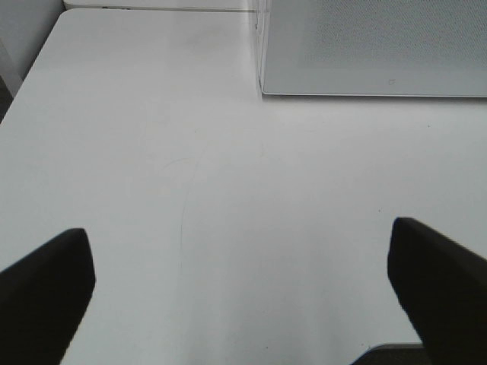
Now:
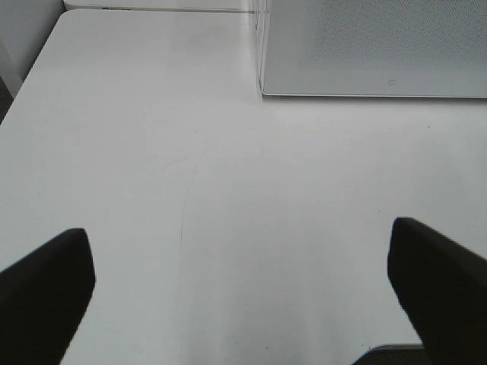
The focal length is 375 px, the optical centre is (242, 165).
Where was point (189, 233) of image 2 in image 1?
[189, 233]
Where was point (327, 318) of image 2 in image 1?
[327, 317]
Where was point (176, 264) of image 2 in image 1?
[177, 264]
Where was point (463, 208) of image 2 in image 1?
[463, 208]
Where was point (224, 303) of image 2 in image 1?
[224, 302]
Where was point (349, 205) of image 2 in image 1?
[349, 205]
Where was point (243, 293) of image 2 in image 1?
[243, 293]
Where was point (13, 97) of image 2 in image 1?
[13, 97]
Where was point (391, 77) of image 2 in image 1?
[391, 76]
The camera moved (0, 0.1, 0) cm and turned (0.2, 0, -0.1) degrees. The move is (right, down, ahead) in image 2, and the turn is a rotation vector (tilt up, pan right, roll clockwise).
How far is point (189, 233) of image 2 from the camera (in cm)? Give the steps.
In image 1: (189, 233)
Lens distortion: small
Corrected for the turn = (189, 233) rotated by (-0.2, 0, 0.1) degrees = (189, 234)
Disparity in y = 234 − 233 = 1 px, too small to triangulate
Depth by eye ≈ 38.4 cm
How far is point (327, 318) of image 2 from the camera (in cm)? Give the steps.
In image 1: (327, 317)
Lens distortion: small
Corrected for the turn = (327, 317) rotated by (-0.2, 0, 0.1) degrees = (327, 319)
Disparity in y = 319 − 318 = 1 px, too small to triangulate
Depth by eye ≈ 33.4 cm
